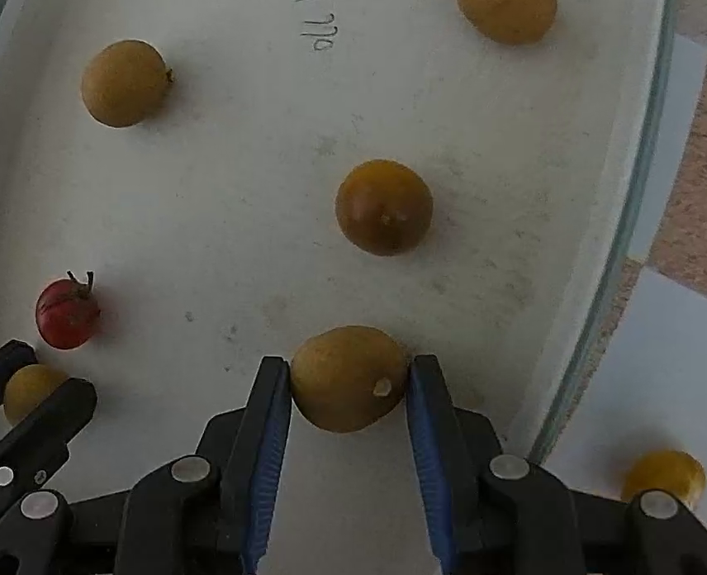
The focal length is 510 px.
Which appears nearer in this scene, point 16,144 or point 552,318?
point 552,318

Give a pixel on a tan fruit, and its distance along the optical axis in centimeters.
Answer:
(349,377), 11.4 centimeters

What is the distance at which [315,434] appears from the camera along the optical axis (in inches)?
5.44

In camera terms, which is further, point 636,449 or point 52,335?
point 52,335

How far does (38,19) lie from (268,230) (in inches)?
5.19

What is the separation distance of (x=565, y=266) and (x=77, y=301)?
0.14m

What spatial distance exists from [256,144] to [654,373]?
0.413ft

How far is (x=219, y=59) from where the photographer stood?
0.455 ft

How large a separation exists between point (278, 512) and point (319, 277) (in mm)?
73

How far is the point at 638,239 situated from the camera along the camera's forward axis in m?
0.12

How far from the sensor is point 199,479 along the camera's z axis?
76mm

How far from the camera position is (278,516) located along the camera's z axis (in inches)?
5.64

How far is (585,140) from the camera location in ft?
0.38

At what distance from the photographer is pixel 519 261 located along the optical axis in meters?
0.12

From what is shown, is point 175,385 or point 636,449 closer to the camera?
point 636,449

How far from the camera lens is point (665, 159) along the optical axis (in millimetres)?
113

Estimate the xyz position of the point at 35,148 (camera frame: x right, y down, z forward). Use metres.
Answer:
(-0.122, -0.051, 0.162)

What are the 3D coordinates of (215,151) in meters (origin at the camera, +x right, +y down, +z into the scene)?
(-0.040, -0.039, 0.140)
